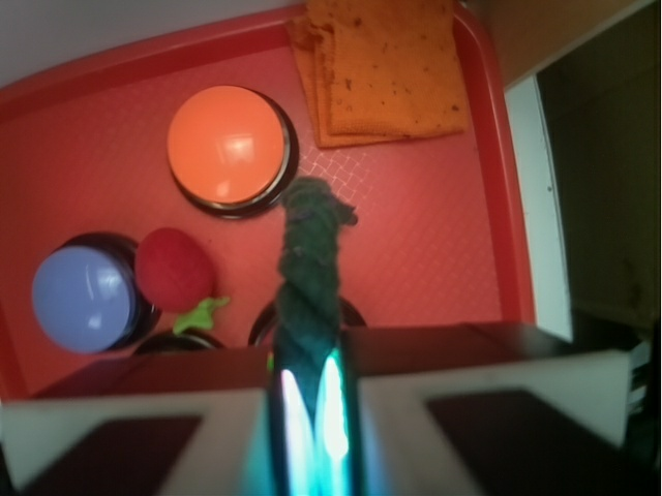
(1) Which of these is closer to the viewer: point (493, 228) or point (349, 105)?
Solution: Of point (493, 228) and point (349, 105), the lower depth value goes to point (349, 105).
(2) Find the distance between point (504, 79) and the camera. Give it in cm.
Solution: Point (504, 79) sits 21.7 cm from the camera.
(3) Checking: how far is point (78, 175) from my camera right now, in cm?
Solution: Point (78, 175) is at a depth of 23.5 cm.
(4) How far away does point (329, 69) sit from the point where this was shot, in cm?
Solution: The depth at point (329, 69) is 20.6 cm.
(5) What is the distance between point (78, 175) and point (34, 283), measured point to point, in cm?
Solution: Point (78, 175) and point (34, 283) sit about 8.1 cm from each other.
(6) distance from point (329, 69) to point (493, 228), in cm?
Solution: Between point (329, 69) and point (493, 228), the distance is 15.7 cm.
